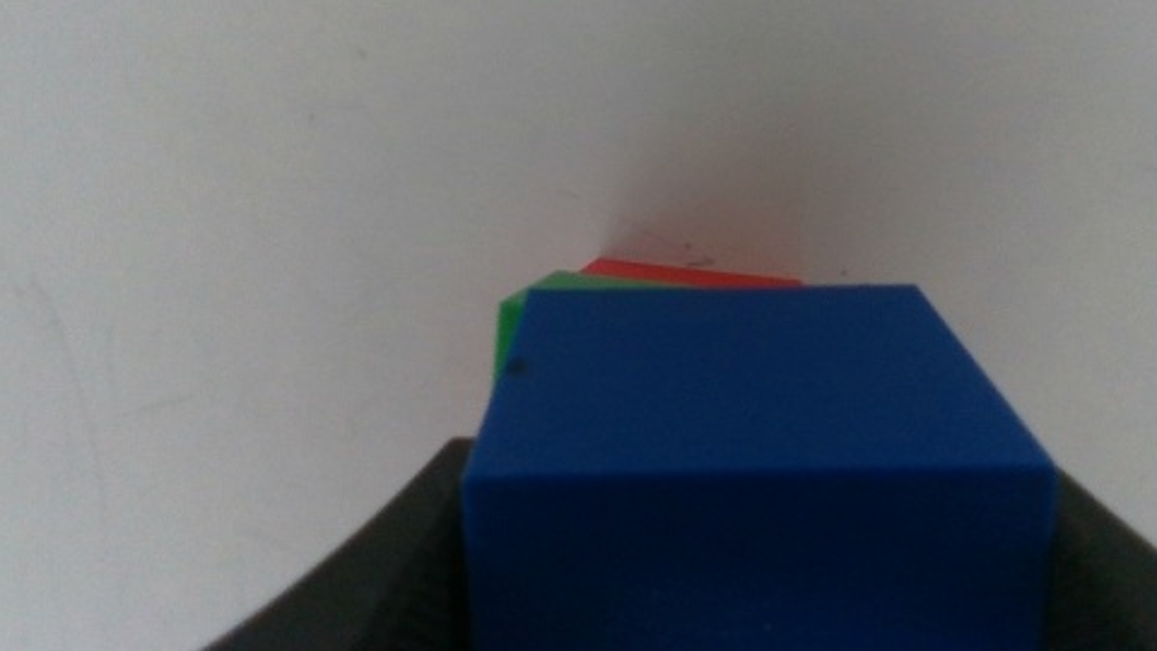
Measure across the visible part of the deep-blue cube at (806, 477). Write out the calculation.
Actual size: about 5.2 cm
Edge pixels: (466, 479), (1054, 476)
Size in the image = sqrt((1054 - 466)^2 + (479 - 476)^2) = 588 px
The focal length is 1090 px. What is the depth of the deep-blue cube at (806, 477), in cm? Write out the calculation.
Distance = focal length * actual size / size in the image = 1090 * 5.2 / 588 = 9.6 cm
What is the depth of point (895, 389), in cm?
11.4
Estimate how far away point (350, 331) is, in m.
0.252
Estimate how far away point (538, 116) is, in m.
0.249
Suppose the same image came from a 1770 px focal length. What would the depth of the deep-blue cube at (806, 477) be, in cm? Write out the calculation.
Distance = focal length * actual size / size in the image = 1770 * 5.2 / 588 = 15.7 cm
